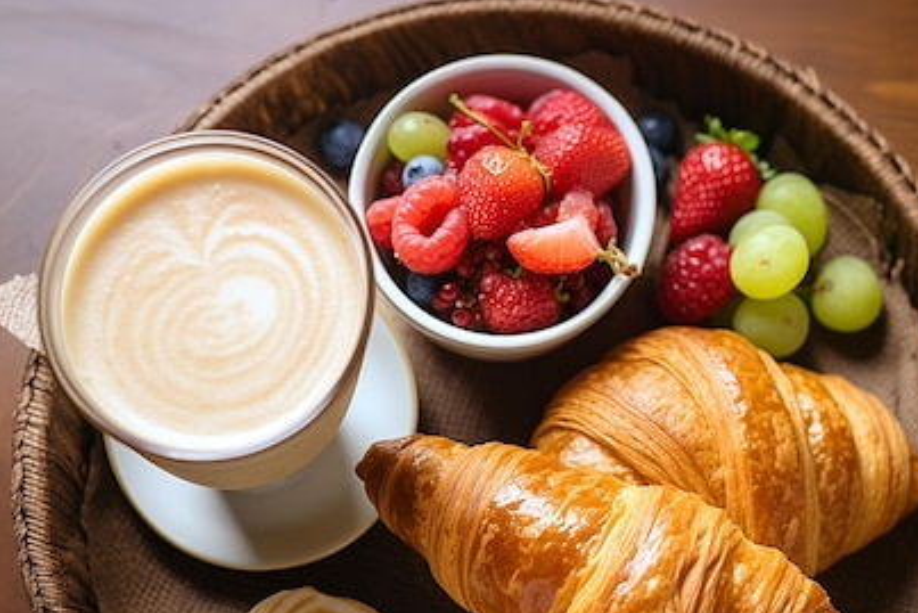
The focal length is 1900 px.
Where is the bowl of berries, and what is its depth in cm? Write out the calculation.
Position in the image: (504, 203)
Endpoints: (468, 58), (541, 352)
Span in pixels = √((541 - 468)² + (352 - 58)²) = 303 px
Physical span ≈ 8.3 cm
Distance from the camera = focal length × physical span / span in pixels = 1900 × 8.3 / 303 = 52.0 cm
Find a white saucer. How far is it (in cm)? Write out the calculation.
Position in the image: (292, 500)
Endpoints: (167, 541), (417, 411)
Span in pixels = √((417 - 167)² + (541 - 411)²) = 282 px
Physical span ≈ 7.9 cm
Distance from the camera = focal length × physical span / span in pixels = 1900 × 7.9 / 282 = 53.2 cm
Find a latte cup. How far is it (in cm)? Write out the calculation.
Position in the image: (208, 308)
Endpoints: (162, 140), (258, 486)
Span in pixels = √((258 - 162)² + (486 - 140)²) = 359 px
Physical span ≈ 9.3 cm
Distance from the camera = focal length × physical span / span in pixels = 1900 × 9.3 / 359 = 49.2 cm
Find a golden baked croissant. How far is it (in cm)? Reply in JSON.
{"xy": [641, 600], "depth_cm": 48.5}
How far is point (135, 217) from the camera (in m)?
0.499
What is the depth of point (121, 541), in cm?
54.2
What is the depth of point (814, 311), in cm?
55.9
